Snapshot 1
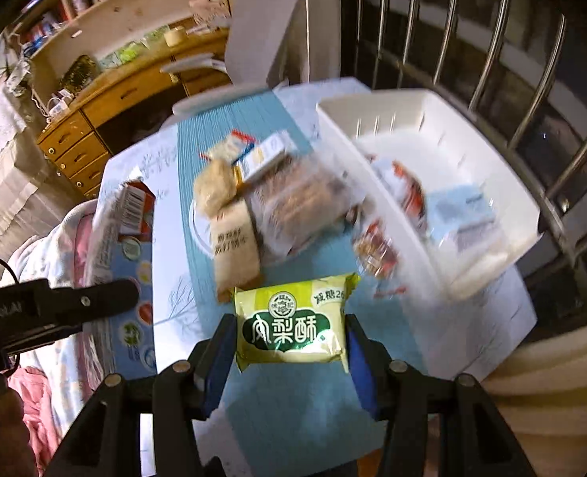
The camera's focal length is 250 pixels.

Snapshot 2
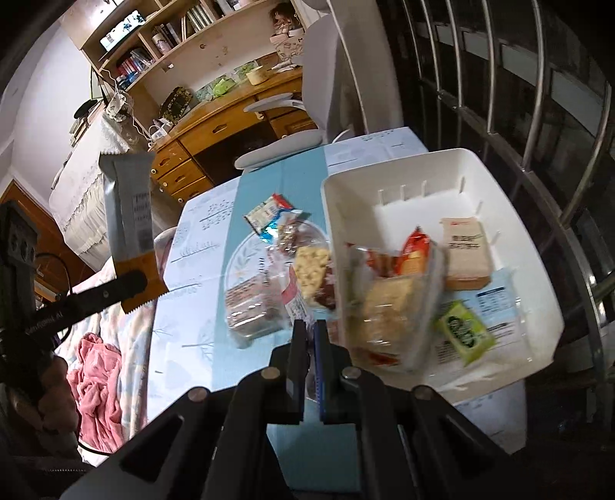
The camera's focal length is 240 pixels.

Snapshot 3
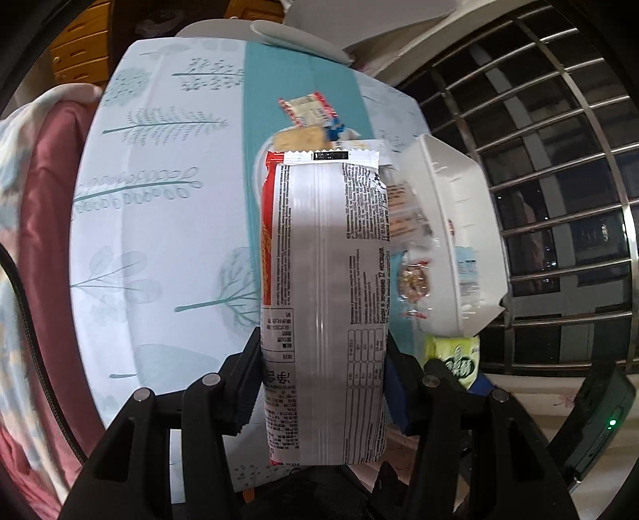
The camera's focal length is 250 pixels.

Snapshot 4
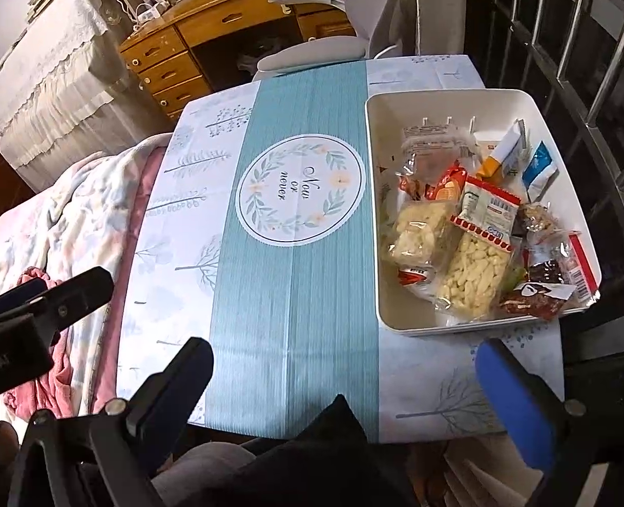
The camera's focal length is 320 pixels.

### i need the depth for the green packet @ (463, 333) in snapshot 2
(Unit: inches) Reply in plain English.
The distance between the lens and the green packet @ (463, 333) in snapshot 2 is 8.3 inches.

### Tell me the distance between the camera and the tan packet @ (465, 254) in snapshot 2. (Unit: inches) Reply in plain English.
Looking through the camera, the tan packet @ (465, 254) in snapshot 2 is about 10.3 inches away.

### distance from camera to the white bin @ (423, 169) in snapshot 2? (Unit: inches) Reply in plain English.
The white bin @ (423, 169) in snapshot 2 is at a depth of 12.4 inches.

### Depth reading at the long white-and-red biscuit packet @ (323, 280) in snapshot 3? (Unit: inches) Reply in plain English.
The camera sees the long white-and-red biscuit packet @ (323, 280) in snapshot 3 at a depth of 3.9 inches.

